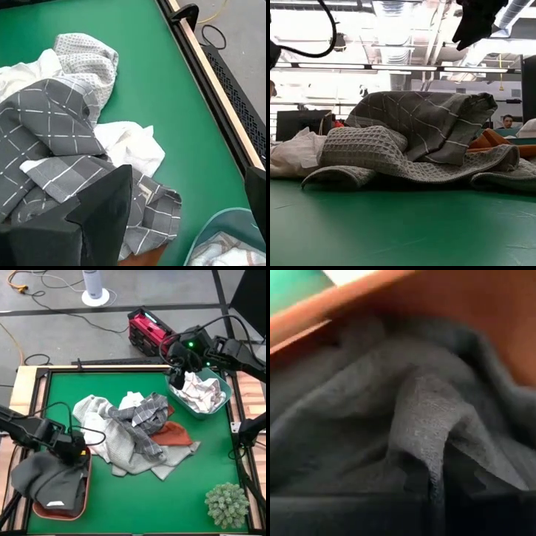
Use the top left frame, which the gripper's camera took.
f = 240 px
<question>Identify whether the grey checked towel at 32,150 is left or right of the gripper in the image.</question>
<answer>It's left for the grey checked towel at 32,150.</answer>
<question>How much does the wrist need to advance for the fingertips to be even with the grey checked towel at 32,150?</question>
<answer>The grey checked towel at 32,150 is 0.192 m ahead.</answer>
